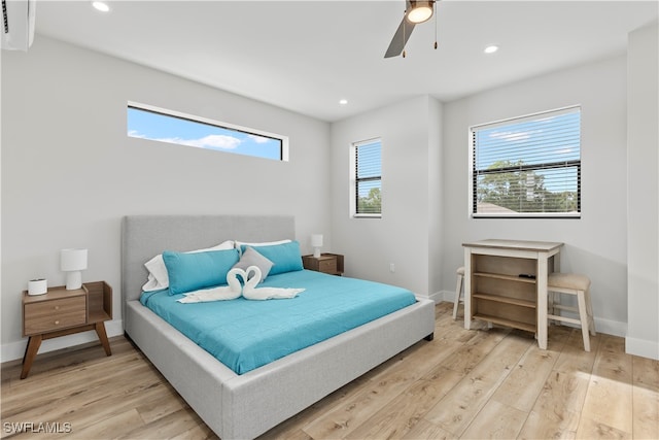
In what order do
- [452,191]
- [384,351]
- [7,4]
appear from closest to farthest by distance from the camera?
[7,4] → [384,351] → [452,191]

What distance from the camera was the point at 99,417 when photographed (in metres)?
1.85

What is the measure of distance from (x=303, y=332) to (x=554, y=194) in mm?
3187

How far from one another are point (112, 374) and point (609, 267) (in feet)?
14.7

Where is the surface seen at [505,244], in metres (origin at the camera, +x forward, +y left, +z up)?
(3.14, -1.75, -0.25)

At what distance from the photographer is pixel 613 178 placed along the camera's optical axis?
3080mm

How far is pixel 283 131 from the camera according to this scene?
4.52 meters

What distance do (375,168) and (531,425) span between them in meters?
3.59

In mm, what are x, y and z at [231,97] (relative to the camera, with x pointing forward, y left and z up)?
(3902, 1217, 1517)

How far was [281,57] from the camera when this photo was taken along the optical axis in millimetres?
3027

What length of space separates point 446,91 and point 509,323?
8.98 feet

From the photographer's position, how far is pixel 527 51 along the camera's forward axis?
292cm

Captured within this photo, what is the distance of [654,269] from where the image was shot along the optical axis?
257 cm

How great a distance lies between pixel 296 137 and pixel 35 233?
314 cm

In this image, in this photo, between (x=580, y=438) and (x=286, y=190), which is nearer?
(x=580, y=438)

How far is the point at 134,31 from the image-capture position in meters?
2.60

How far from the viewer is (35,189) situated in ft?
8.62

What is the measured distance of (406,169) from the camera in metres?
4.25

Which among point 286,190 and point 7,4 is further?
point 286,190

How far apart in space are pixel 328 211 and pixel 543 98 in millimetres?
3170

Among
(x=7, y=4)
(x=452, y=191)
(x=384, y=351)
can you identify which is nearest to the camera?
(x=7, y=4)

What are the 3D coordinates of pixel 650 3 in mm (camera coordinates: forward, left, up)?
(2289, -2329, 1570)

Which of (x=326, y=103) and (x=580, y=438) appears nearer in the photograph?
(x=580, y=438)
